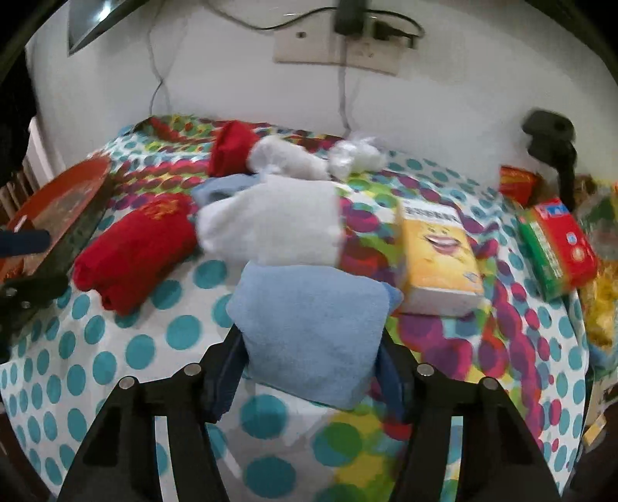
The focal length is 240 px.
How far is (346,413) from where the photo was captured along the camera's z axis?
0.10m

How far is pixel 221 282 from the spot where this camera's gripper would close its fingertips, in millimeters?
67

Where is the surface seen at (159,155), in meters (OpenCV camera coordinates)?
(-0.214, -0.153, 0.269)

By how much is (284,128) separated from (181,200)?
0.24 metres

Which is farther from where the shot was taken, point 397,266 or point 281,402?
point 397,266

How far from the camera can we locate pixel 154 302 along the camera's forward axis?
0.450 ft

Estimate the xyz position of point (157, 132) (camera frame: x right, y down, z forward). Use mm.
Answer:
(-282, -242, 333)

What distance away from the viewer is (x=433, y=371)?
70 millimetres

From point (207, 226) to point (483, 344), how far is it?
190 millimetres

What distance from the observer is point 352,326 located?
0.294ft

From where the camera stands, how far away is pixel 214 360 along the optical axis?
78mm

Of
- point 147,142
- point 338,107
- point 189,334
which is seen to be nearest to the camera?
point 189,334

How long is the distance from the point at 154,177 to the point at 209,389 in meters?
0.29

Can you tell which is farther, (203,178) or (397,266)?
(203,178)

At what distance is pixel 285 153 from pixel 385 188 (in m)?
0.11

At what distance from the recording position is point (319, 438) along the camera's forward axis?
92 millimetres

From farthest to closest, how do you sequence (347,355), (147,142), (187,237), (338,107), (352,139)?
(147,142) → (338,107) → (352,139) → (187,237) → (347,355)

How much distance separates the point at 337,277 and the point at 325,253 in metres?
0.04

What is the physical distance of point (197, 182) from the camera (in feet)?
0.76

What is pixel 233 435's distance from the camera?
0.09 m

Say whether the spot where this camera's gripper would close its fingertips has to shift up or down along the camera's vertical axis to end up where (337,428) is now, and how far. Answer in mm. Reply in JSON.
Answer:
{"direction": "down", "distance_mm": 46}

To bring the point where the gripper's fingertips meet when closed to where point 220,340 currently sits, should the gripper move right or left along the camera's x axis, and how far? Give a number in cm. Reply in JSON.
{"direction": "left", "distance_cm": 5.1}

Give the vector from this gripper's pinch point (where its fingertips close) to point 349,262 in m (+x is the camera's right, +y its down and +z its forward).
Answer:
(0.028, -0.036, 0.037)

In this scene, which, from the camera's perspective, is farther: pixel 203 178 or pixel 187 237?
pixel 203 178

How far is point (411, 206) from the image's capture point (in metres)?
0.16

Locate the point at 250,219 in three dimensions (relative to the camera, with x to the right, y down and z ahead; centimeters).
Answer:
(-2.9, -2.2, 11.9)

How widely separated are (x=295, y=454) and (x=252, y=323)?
0.07 metres
